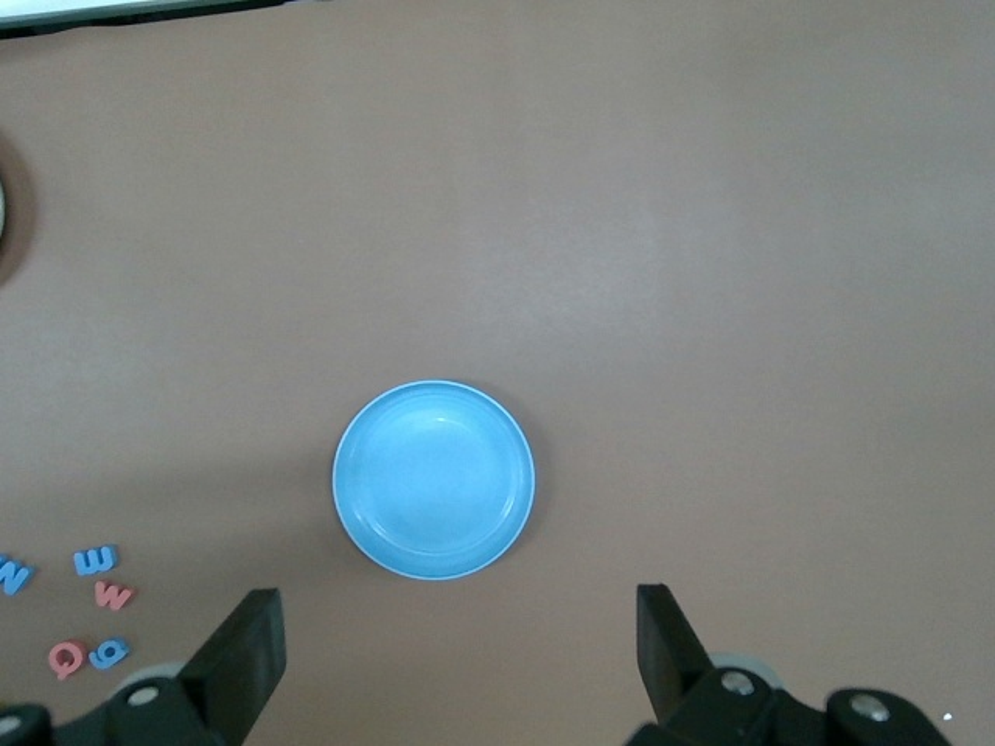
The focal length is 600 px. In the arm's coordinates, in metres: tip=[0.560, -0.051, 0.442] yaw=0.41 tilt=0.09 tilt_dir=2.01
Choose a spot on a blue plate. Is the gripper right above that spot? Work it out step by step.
Blue plate: pixel (432, 473)
Where the gripper would land: (487, 421)
Error right in the image: about -0.056 m
Error up in the image: about -0.051 m
Image right, in the arm's axes = (cos(yaw), sin(yaw)) = (cos(0.41), sin(0.41)) = (0.917, 0.399)
Image up, in the arm's axes = (-sin(yaw), cos(yaw)) = (-0.399, 0.917)
Move = error right * image right + error up * image up = -0.056 * (0.917, 0.399) + (-0.051) * (-0.399, 0.917) = (-0.031, -0.069) m
New position = tip + move = (0.560, -0.051) + (-0.031, -0.069) = (0.529, -0.120) m
Distance to move = sqrt((-0.031)^2 + (-0.069)^2) = 0.076 m
Lined up (within 0.02 m)? 0.076 >= 0.02, so no
